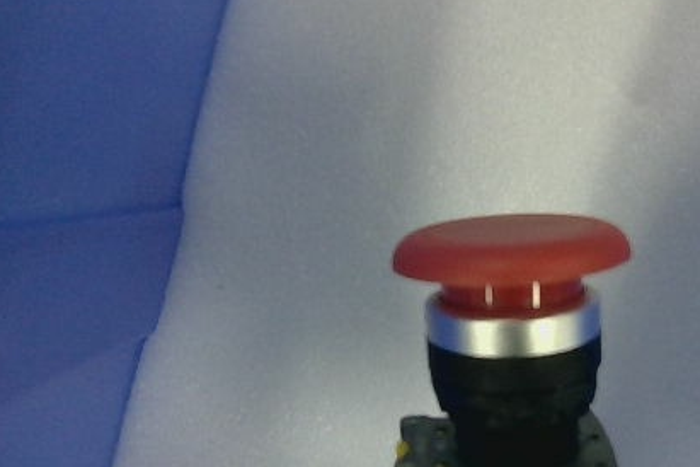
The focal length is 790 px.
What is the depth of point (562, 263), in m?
0.121
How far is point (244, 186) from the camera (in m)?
0.198
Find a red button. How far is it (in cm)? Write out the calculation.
Location: (504, 263)
Opposite edges: (396, 270), (624, 261)
Apparent span = √((624 − 396)² + (270 − 261)²) = 228 px
True span ≈ 3.7 cm
Depth = focal length × true span / apparent span = 790 × 3.7 / 228 = 12.8 cm
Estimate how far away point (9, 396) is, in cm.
13.8
